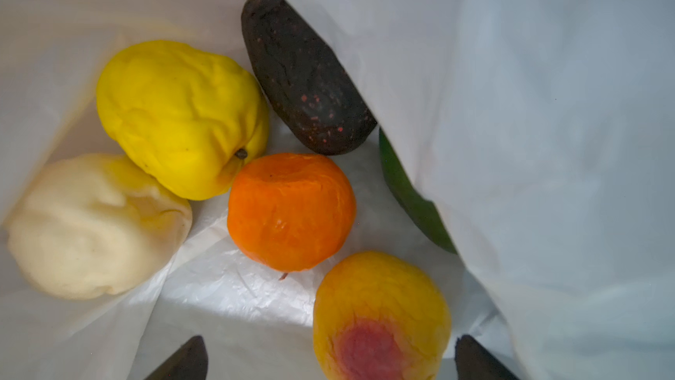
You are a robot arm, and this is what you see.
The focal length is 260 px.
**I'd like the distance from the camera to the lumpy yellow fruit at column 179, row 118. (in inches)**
Around 4.3 in.

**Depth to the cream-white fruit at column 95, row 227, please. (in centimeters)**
Around 11.8 cm.

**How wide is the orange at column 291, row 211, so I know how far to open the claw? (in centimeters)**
Around 5.9 cm.

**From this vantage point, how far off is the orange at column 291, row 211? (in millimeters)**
Around 112 mm.

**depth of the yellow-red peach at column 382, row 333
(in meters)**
Around 0.103 m.

